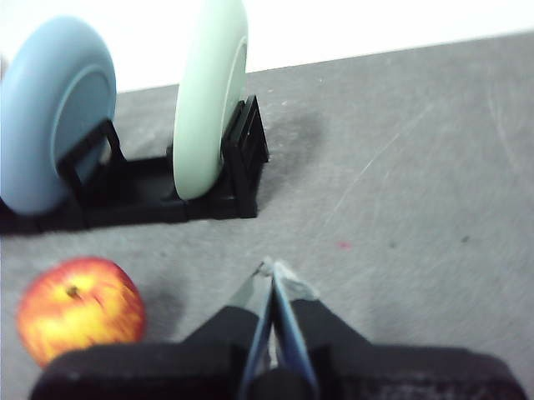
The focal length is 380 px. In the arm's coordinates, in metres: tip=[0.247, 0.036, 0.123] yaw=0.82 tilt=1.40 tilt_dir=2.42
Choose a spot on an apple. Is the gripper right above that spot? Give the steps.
Apple: at (81, 309)
Spot straight below the gripper: below the image
Offset right in the image ≈ -0.118 m
Offset up in the image ≈ 0.049 m
Image right, in the arm's axes = (cos(yaw), sin(yaw)) = (cos(0.82), sin(0.82)) = (0.682, 0.731)
Image up, in the arm's axes = (-sin(yaw), cos(yaw)) = (-0.731, 0.682)
Move = offset right * image right + offset up * image up = -0.118 * (0.682, 0.731) + 0.049 * (-0.731, 0.682) = (-0.116, -0.053) m
New position = tip + move = (0.247, 0.036) + (-0.116, -0.053) = (0.131, -0.017) m
Distance to move = sqrt((-0.116)^2 + (-0.053)^2) = 0.128 m
Lined up (within 0.02 m)? 0.128 >= 0.02, so no
